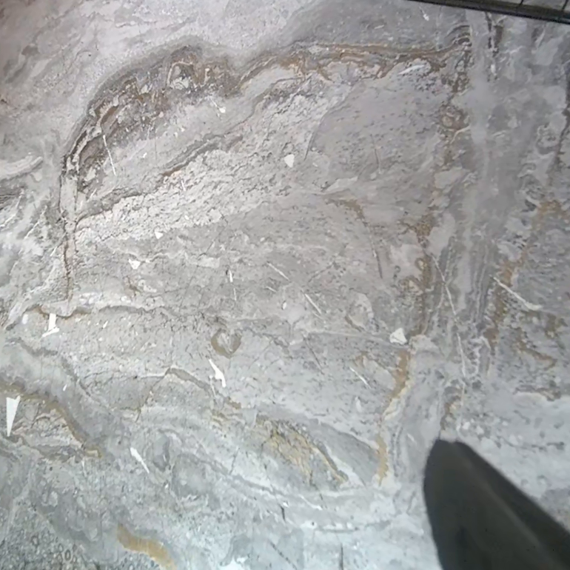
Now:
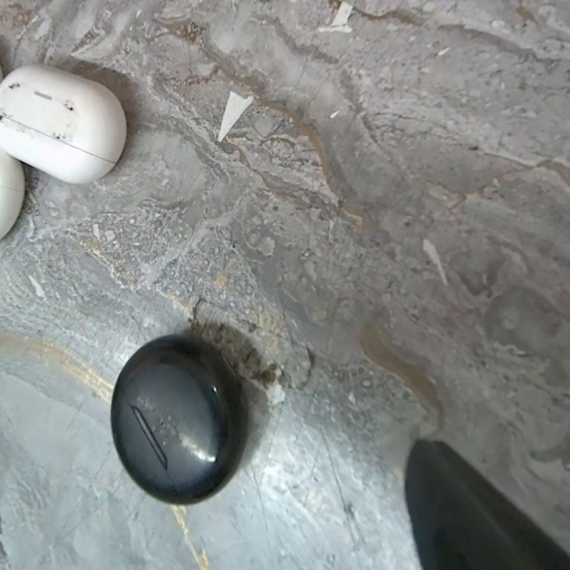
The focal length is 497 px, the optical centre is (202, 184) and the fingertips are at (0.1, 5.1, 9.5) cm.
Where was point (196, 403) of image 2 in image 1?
out of view
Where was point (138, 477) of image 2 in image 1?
out of view
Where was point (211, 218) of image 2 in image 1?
[17, 496]
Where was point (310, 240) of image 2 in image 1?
[75, 481]
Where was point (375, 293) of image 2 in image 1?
[117, 499]
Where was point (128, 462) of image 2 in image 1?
out of view
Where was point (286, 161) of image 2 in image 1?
[48, 431]
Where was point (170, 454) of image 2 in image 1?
out of view
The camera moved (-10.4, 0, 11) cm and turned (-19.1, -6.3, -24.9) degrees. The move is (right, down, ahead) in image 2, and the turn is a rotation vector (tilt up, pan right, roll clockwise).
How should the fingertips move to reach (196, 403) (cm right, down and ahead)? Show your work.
In image 1: out of view, so can't triangulate
Estimated depth ≈ 15.9 cm
Right of the camera ≈ -0.2 cm
Down from the camera ≈ 6.5 cm
Offset = (right, down, depth) - fingertips = (-0.2, 6.5, 15.9) - (0.1, 5.1, 9.5) = (-0.3, 1.4, 6.4) cm
Between the fingers? no
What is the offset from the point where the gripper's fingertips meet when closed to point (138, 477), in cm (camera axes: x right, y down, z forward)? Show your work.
In image 1: out of view, so can't triangulate
Estimated depth ≈ 16.4 cm
Right of the camera ≈ -2.1 cm
Down from the camera ≈ 9.0 cm
Offset = (right, down, depth) - fingertips = (-2.1, 9.0, 16.4) - (0.1, 5.1, 9.5) = (-2.2, 3.9, 6.9) cm
Between the fingers? no
